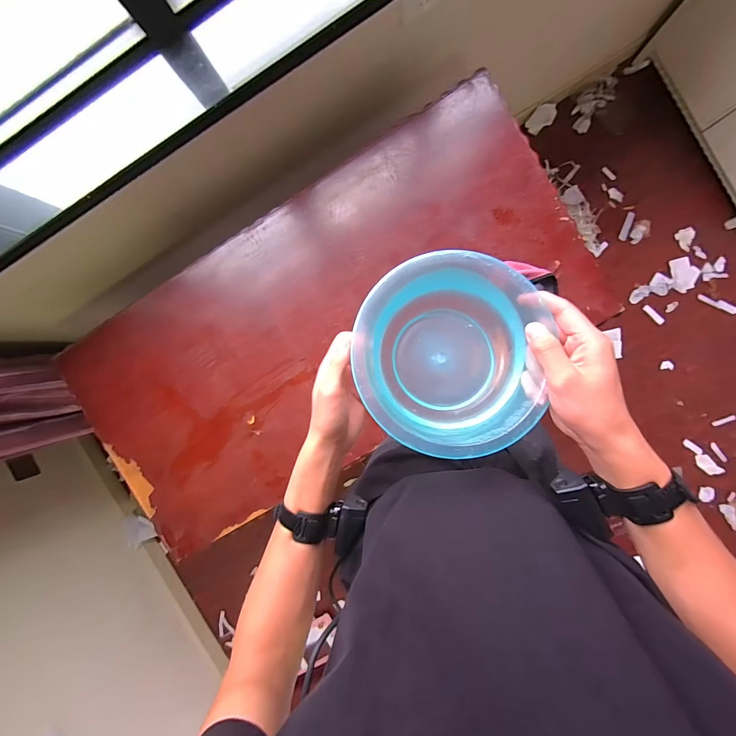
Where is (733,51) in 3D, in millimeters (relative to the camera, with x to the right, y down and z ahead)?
(1141, -988, 1090)

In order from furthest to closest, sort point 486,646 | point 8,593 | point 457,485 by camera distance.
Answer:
point 8,593, point 457,485, point 486,646

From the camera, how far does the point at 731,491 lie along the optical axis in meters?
1.428

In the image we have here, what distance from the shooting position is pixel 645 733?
0.176 m

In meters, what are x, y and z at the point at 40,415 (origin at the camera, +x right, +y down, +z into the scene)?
(-0.969, 0.141, 1.033)

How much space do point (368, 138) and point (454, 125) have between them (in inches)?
17.69

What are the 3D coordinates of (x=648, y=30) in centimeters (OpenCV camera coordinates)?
(97.4, -116.9, 121.1)

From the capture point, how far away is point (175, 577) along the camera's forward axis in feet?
5.571

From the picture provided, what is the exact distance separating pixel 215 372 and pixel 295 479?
0.500m

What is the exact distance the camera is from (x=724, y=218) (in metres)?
1.366

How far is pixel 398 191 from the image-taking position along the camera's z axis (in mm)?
750

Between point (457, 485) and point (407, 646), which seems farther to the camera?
point (457, 485)

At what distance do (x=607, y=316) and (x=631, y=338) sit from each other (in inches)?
36.12

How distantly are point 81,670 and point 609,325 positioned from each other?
2488 mm

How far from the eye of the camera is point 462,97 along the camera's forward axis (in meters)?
0.731

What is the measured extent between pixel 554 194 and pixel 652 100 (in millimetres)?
1201

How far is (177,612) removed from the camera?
160.4 centimetres

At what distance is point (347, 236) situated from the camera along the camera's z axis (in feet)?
2.500

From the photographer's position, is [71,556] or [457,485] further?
[71,556]

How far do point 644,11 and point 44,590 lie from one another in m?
2.978

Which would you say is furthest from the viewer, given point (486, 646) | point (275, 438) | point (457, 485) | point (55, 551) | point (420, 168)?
point (55, 551)

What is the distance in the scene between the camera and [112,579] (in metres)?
1.490

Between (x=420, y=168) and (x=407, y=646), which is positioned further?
(x=420, y=168)
